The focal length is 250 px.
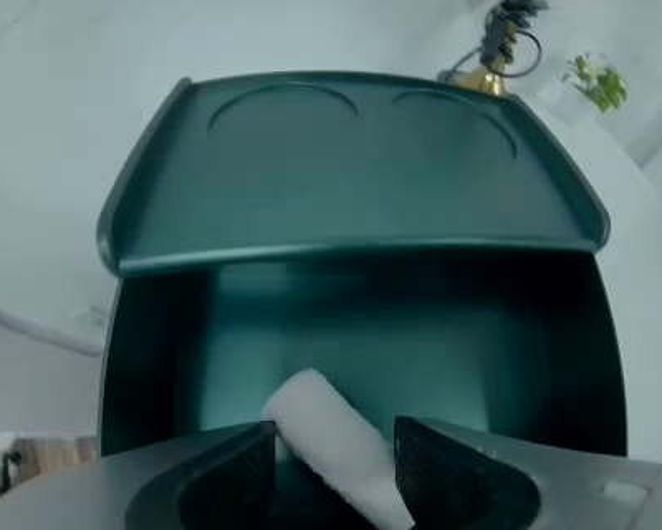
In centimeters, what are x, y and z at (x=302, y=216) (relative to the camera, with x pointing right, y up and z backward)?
(-1.3, 2.2, -11.0)

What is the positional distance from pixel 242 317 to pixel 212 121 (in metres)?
0.146

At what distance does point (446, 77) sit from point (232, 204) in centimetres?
35.3

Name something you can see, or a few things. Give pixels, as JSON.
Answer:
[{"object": "white cylinder", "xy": [325, 429]}]

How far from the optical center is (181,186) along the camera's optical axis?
0.379 ft

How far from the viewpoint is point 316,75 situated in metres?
0.160

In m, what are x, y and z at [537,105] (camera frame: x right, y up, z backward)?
(0.414, 0.341, -0.381)

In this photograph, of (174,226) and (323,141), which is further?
(323,141)

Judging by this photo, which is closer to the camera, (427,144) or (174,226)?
(174,226)

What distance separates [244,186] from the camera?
11.7 cm

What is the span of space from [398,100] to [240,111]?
105 mm

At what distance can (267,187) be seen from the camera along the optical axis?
0.116 meters

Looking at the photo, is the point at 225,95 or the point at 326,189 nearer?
the point at 326,189

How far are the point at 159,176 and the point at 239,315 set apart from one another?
0.122 meters

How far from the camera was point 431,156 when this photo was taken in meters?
0.134

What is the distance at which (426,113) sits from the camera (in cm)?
15.3

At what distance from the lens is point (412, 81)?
16.6 cm

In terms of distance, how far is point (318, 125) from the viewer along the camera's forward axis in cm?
13.9
